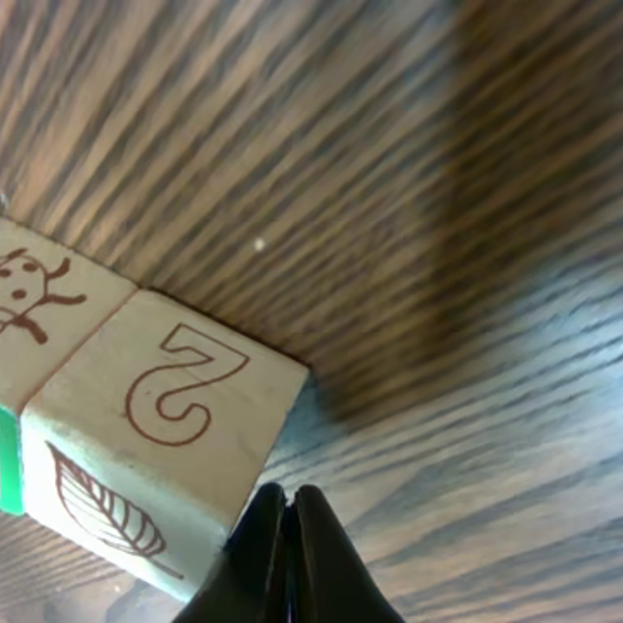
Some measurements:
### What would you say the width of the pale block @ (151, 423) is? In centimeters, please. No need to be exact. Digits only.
3

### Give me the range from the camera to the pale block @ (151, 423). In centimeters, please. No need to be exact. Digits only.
8

